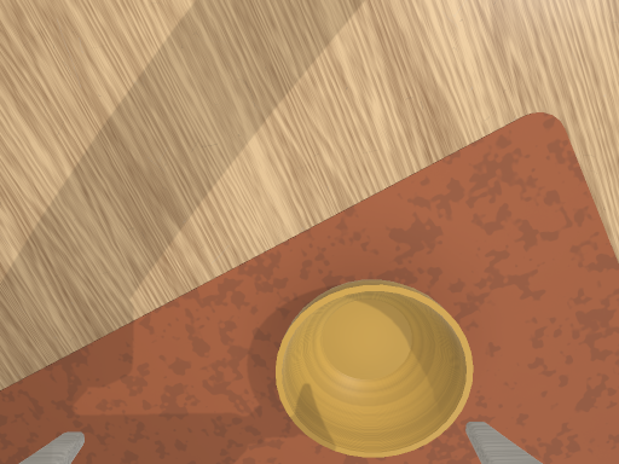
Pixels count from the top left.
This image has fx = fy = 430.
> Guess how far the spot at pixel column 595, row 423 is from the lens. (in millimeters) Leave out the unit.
246
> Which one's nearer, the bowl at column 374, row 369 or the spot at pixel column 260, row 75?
spot at pixel column 260, row 75
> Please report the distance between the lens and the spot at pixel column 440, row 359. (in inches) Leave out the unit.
9
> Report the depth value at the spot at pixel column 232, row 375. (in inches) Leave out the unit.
10
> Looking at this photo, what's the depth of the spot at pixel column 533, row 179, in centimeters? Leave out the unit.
21
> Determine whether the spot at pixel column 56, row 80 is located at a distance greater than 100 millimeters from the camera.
yes
